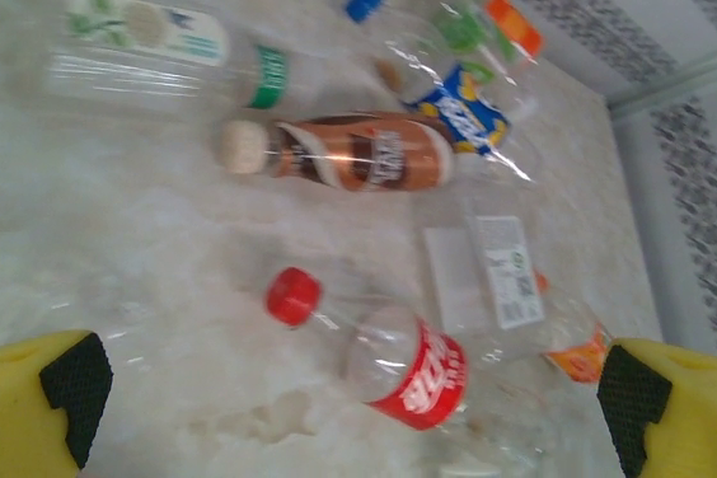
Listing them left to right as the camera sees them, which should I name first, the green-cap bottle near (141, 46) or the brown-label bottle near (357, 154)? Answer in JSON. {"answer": "the green-cap bottle"}
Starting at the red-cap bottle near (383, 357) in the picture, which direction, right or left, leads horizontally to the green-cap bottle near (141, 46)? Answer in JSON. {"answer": "left"}
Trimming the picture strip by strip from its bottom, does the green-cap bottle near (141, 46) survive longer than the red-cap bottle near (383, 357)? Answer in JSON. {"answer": "yes"}
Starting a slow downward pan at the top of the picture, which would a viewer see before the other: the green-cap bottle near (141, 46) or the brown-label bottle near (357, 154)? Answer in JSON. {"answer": "the green-cap bottle"}
